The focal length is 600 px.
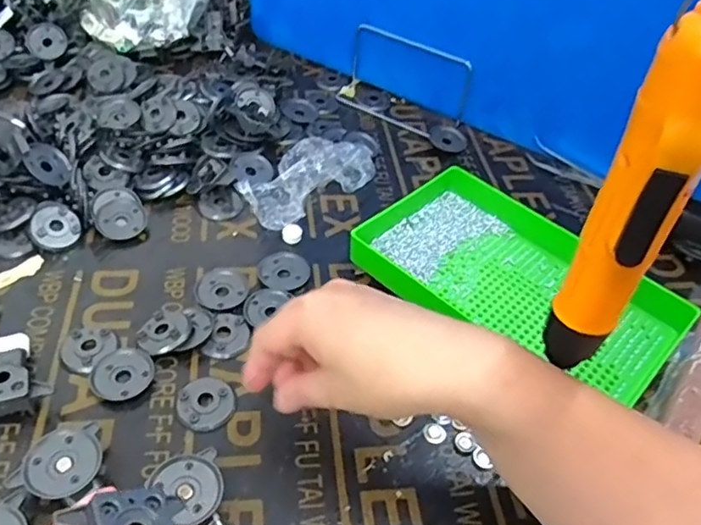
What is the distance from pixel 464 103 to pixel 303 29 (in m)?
0.229

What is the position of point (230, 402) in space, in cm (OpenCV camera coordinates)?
(-8.4, 9.8, 41.8)

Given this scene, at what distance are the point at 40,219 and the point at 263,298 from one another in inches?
8.13

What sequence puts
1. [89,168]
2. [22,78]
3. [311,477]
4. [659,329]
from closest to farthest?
1. [311,477]
2. [659,329]
3. [89,168]
4. [22,78]

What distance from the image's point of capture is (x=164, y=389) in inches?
16.63

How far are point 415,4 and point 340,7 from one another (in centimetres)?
9.8

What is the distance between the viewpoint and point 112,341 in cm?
44.4

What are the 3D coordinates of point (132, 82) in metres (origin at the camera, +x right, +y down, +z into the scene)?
(-0.252, -0.208, 0.687)

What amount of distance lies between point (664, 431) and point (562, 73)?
0.383 m

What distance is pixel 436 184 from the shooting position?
570mm

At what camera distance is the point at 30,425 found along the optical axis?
395 millimetres

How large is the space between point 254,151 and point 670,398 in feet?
1.410

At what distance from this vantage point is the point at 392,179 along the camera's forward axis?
0.616m

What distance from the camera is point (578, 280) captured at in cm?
29.4

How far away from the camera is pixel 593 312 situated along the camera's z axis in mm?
296

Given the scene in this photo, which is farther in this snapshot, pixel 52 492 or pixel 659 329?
pixel 659 329

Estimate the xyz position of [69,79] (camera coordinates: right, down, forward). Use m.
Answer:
(-0.322, -0.210, 0.678)

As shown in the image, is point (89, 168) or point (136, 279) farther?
point (89, 168)

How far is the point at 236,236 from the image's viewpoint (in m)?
0.540

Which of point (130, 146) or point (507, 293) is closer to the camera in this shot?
point (507, 293)

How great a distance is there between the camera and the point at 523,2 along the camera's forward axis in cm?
57.4

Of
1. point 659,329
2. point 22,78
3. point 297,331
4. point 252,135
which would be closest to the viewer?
point 297,331

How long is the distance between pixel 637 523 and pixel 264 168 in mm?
439
